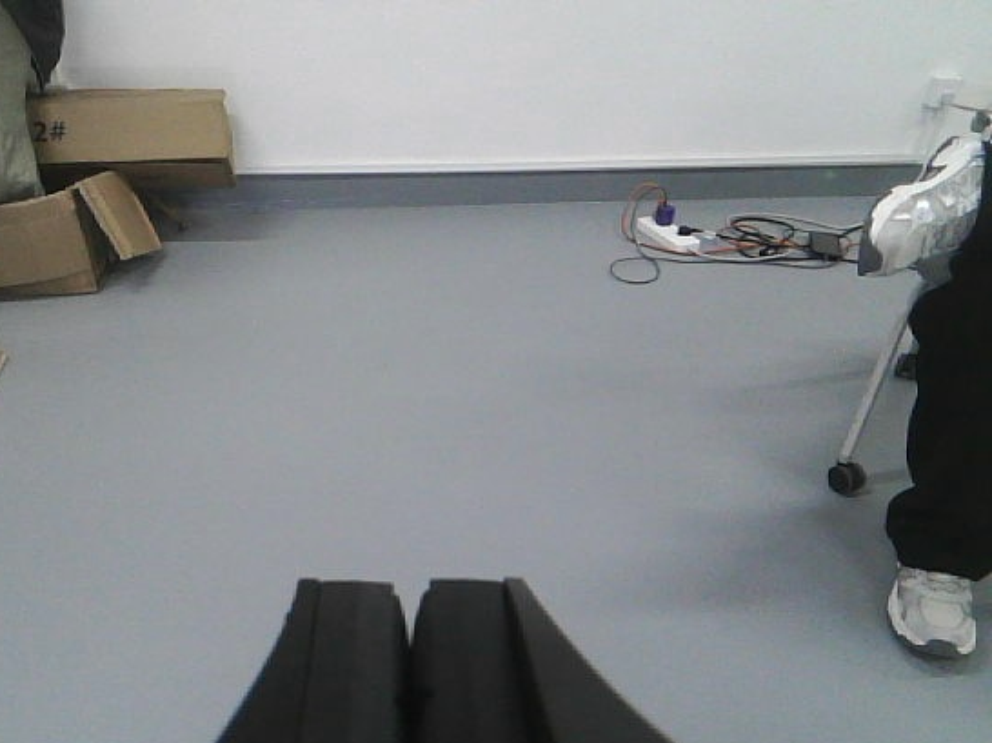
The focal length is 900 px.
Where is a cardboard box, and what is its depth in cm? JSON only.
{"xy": [166, 137], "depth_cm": 232.0}
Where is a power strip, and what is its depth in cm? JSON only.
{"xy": [651, 231], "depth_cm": 257.6}
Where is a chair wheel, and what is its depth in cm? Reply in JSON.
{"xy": [843, 476], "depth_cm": 160.9}
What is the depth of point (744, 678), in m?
1.268
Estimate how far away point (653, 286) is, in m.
2.340
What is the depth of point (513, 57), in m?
2.566
